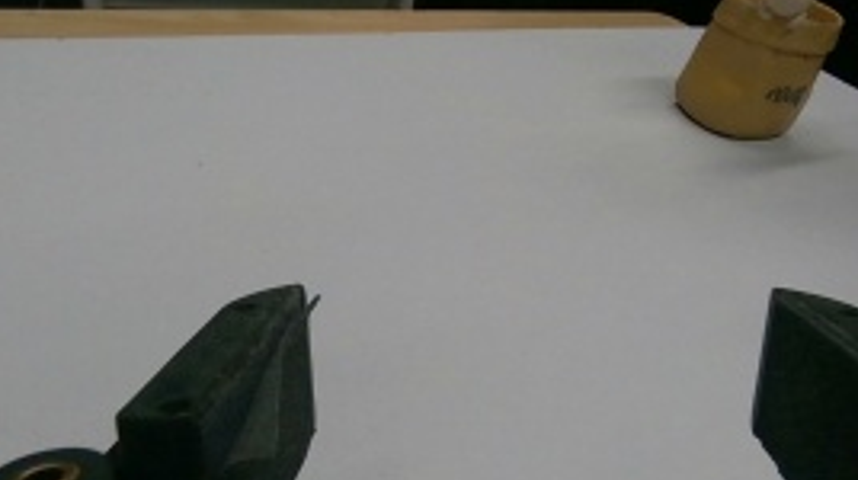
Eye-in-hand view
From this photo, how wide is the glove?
Glove not visible
